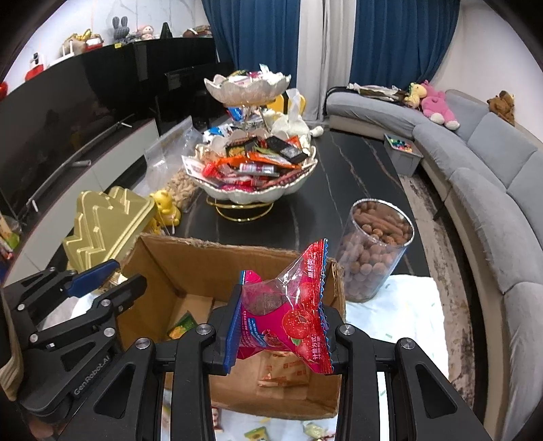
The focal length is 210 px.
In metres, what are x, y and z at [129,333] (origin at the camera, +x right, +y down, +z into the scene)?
(-0.177, 0.123, 0.189)

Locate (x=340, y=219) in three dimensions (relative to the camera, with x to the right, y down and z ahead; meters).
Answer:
(0.147, -0.030, 0.453)

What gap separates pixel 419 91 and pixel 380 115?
35.28 inches

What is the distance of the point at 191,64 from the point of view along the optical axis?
1.522m

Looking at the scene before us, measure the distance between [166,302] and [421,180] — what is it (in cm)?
176.3

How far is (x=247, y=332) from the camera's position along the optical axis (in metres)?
0.095

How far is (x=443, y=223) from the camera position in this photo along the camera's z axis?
3.314 feet

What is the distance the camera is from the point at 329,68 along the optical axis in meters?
1.708

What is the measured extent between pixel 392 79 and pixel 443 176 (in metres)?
1.578

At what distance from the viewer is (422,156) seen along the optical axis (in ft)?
3.816

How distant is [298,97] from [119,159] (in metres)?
1.191

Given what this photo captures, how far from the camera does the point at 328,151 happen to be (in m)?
0.682

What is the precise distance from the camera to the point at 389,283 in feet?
1.093

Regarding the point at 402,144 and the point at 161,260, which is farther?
the point at 402,144

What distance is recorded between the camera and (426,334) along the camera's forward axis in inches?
10.19

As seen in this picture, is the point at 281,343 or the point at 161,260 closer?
the point at 281,343

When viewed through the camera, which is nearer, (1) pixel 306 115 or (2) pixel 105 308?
(2) pixel 105 308

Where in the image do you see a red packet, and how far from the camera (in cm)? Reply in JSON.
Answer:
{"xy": [288, 312], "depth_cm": 8.7}
